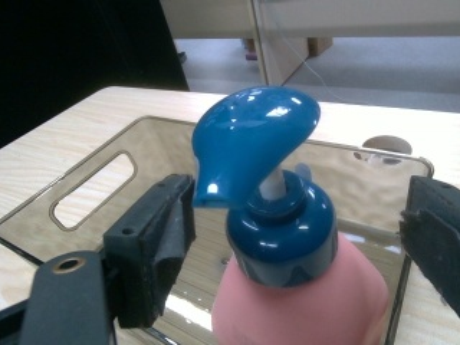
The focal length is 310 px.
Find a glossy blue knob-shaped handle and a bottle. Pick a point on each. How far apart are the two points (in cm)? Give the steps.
Glossy blue knob-shaped handle: at (258, 124), depth: about 6.1 cm
Bottle: at (302, 295), depth: about 10.5 cm
Offset across the image: about 5.2 cm
Depth offset = 10.5 - 6.1 = 4.4 cm
Straight-line distance = sqrt(offset across the image^2 + depth offset^2) = sqrt(5.2^2 + 4.4^2) = 6.8 cm
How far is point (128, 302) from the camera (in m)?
0.07
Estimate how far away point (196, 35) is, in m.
1.83
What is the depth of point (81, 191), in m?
0.36
